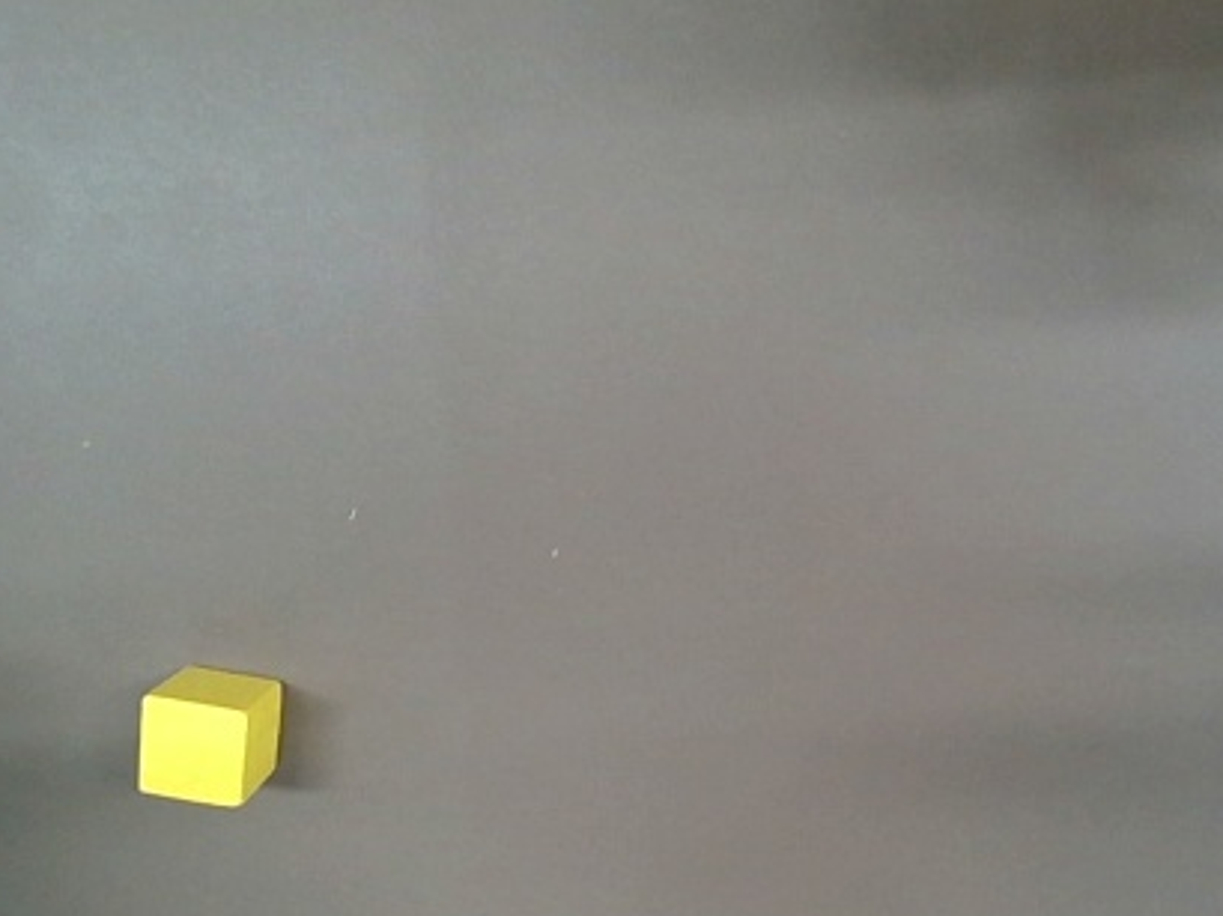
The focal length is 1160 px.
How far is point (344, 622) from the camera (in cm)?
57.2
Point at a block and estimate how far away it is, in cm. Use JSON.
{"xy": [210, 720], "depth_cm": 53.1}
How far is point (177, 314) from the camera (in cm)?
53.6
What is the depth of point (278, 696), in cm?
57.3
